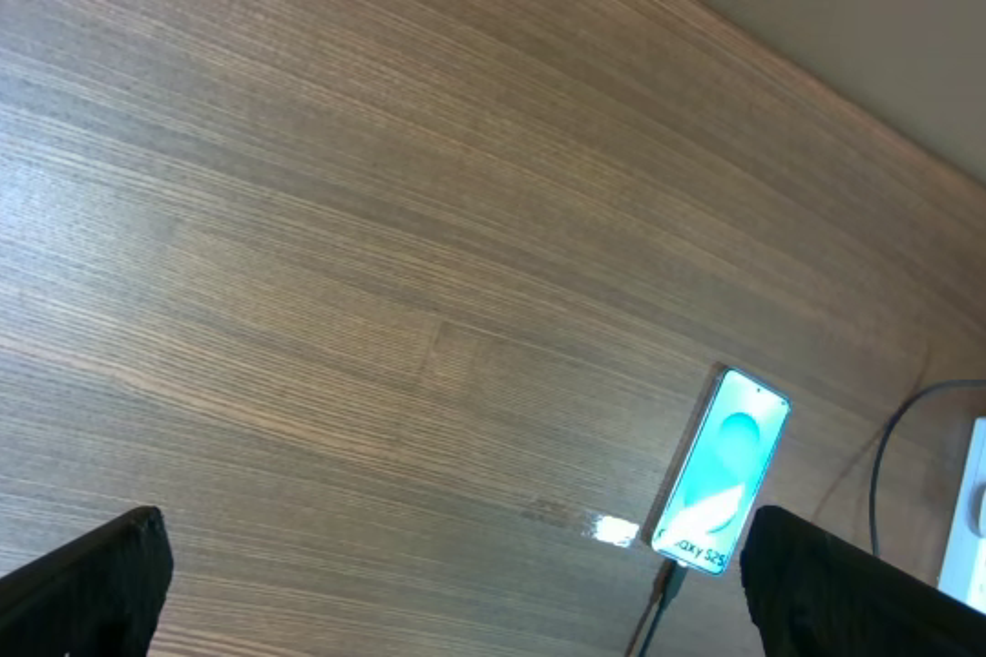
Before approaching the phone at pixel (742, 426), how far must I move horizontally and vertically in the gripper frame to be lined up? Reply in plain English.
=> You'd move 21.1 centimetres right and 18.8 centimetres down.
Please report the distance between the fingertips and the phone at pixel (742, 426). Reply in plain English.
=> I'd put it at 41.0 centimetres.
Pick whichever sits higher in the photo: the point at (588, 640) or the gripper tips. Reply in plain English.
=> In the photo, the gripper tips appear higher than the point at (588, 640).
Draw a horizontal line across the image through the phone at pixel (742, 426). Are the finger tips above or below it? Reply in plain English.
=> In the image, the finger tips are below the phone at pixel (742, 426).
